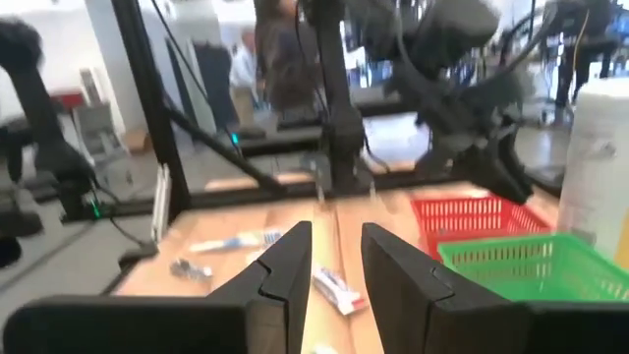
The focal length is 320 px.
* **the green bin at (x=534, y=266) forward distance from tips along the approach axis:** 8.5 inches
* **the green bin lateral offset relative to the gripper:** 9.9 inches to the right
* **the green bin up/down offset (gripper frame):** 6.7 inches down
